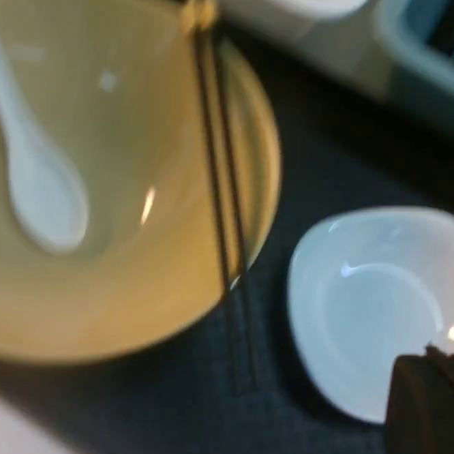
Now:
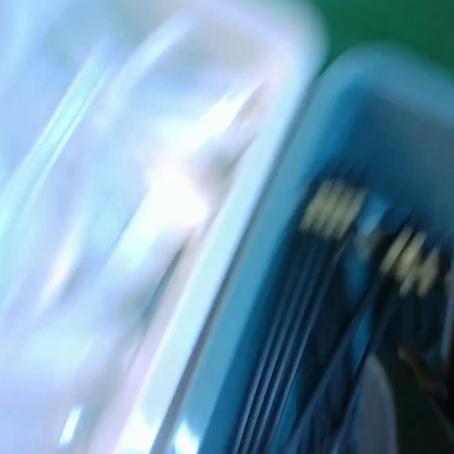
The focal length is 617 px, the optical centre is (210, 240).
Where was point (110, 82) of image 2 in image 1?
out of view
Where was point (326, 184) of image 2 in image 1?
out of view
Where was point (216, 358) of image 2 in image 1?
out of view
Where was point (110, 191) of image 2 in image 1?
out of view
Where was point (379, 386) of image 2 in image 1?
on the gripper
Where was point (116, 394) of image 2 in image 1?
out of view
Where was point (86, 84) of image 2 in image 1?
out of view
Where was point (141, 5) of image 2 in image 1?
out of view
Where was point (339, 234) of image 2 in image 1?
out of view
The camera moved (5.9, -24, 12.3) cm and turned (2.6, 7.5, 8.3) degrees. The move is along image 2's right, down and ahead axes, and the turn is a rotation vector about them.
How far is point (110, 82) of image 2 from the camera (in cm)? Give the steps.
Same point in image 1: out of view, so can't triangulate
Depth ~ 34.3 cm
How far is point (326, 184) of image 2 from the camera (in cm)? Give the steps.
Same point in image 1: out of view, so can't triangulate
Depth ~ 40.5 cm
